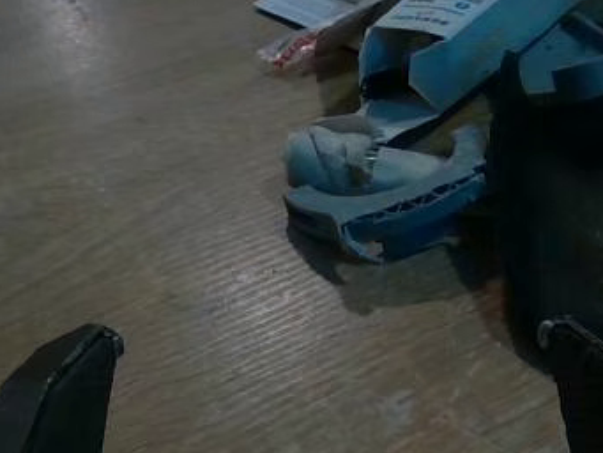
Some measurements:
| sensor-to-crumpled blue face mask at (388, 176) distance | 212 mm |
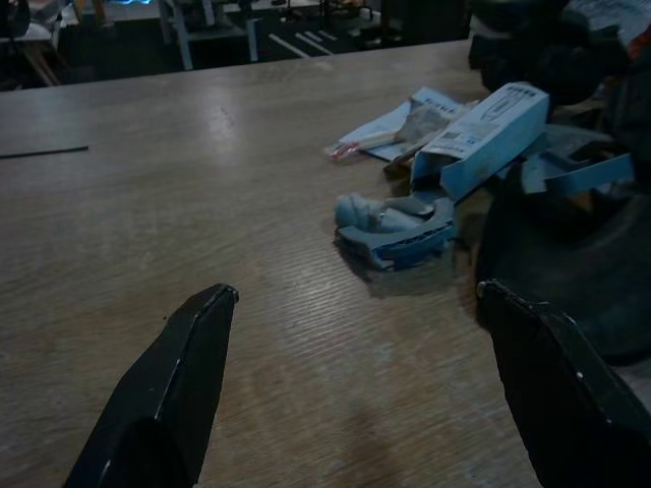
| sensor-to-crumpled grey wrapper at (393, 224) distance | 221 mm |
